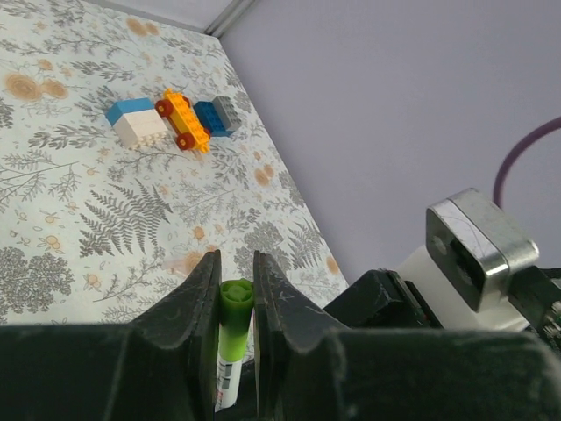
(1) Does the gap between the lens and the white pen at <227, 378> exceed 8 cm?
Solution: Yes
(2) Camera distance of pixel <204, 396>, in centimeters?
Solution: Around 7.3 cm
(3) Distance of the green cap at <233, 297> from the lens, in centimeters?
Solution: Around 12.3 cm
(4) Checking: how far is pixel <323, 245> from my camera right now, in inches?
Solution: Around 32.2 in
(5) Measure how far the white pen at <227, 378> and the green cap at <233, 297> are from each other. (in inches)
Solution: Around 2.3 in
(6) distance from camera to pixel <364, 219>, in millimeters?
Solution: Around 809 mm
